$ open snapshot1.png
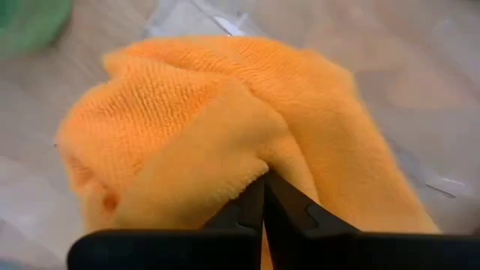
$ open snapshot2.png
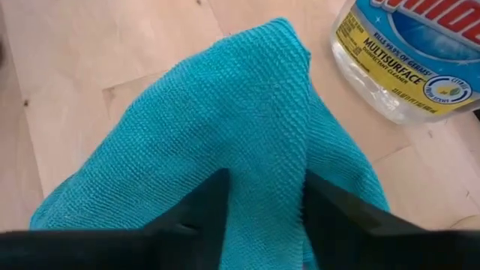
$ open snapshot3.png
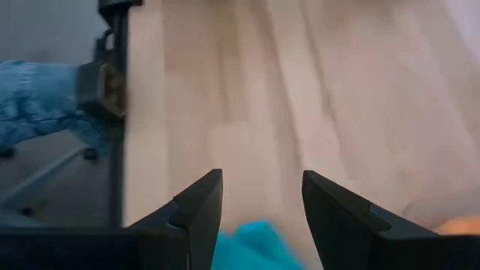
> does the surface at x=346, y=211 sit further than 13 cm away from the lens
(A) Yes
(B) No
B
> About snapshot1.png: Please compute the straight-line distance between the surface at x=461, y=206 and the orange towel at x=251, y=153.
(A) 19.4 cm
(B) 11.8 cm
A
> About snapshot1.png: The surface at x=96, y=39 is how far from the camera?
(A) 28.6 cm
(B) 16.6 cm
B
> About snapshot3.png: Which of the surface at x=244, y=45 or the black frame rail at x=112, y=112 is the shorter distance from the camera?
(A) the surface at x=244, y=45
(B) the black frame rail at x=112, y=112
B
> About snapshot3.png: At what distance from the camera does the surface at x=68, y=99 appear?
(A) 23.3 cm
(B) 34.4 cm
A
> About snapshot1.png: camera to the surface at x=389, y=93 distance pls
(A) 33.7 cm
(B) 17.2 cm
B
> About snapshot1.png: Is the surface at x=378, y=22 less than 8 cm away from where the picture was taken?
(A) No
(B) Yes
A
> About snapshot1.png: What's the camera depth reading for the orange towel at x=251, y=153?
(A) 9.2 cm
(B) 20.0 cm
A
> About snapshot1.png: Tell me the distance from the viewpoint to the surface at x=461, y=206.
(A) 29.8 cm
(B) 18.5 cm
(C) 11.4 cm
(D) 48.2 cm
B
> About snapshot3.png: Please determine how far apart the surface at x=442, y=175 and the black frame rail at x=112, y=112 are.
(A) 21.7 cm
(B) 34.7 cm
B
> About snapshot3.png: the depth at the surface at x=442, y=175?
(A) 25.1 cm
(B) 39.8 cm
A
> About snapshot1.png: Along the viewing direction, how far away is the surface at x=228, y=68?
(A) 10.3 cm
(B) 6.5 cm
A
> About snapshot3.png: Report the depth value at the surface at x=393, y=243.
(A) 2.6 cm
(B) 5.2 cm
B
